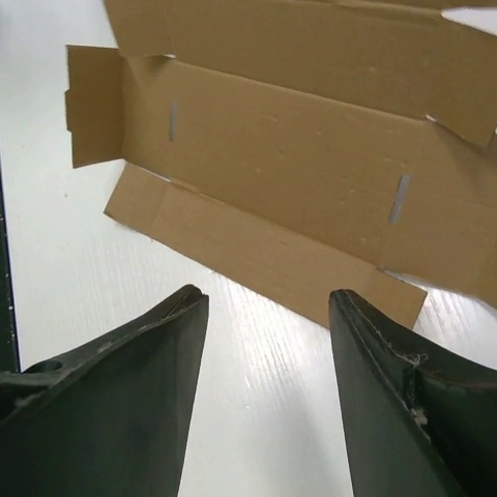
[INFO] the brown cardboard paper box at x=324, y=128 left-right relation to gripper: right
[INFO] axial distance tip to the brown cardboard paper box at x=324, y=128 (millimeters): 126
